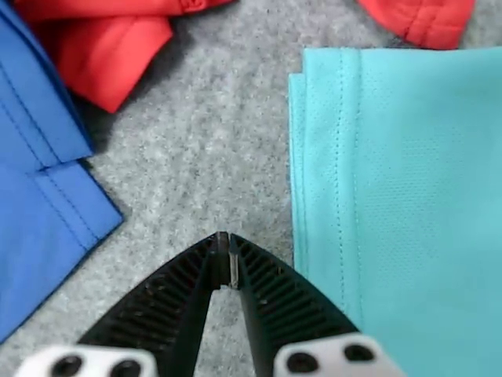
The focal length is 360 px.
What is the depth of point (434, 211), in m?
0.130
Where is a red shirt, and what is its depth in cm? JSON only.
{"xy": [103, 54], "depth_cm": 12.4}
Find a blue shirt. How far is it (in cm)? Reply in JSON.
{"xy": [39, 221], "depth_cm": 13.8}
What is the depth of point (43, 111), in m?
0.122
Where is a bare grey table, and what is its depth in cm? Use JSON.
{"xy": [203, 157], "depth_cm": 13.7}
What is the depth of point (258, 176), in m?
0.135
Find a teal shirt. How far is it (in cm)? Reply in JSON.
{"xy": [400, 221], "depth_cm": 13.1}
